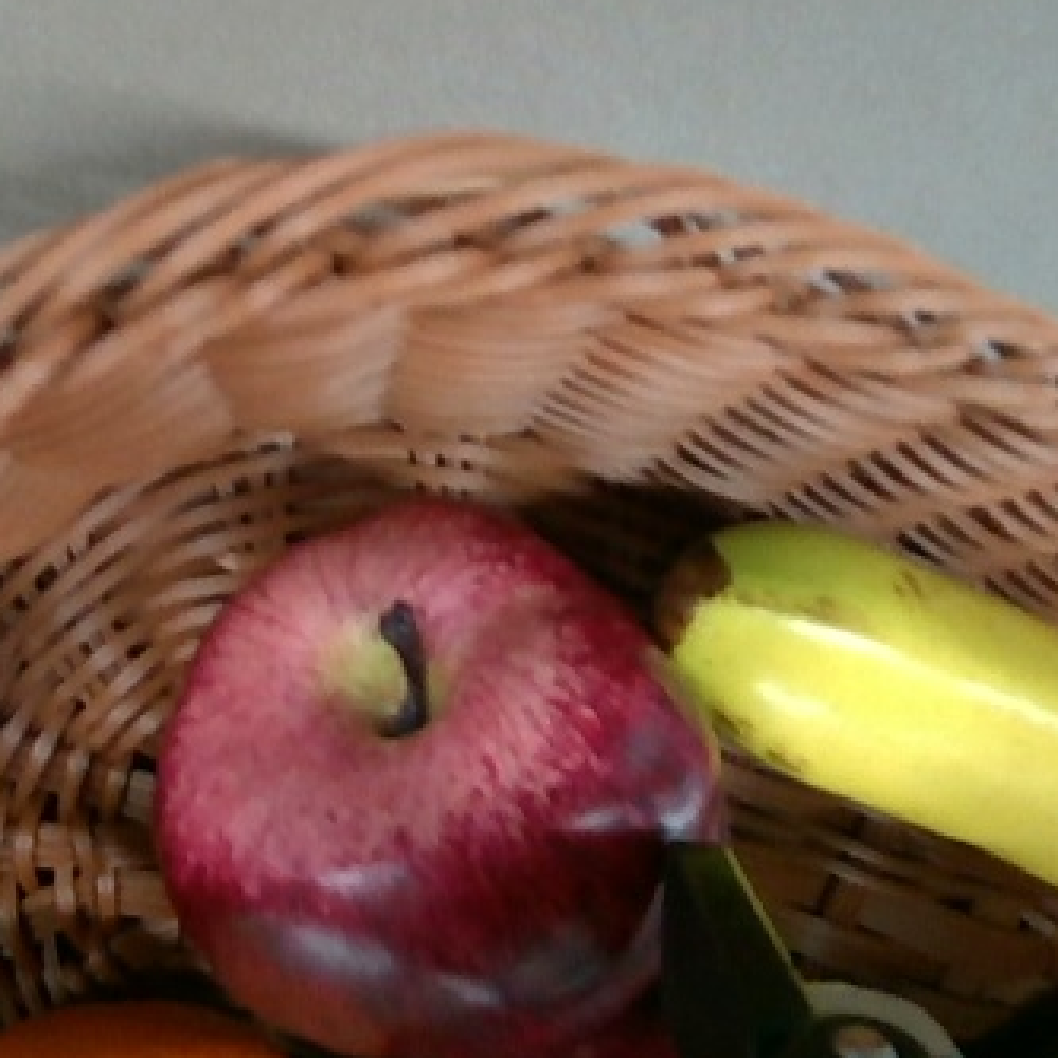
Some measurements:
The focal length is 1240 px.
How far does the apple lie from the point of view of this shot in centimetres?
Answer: 14.4
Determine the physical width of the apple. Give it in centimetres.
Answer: 6.3
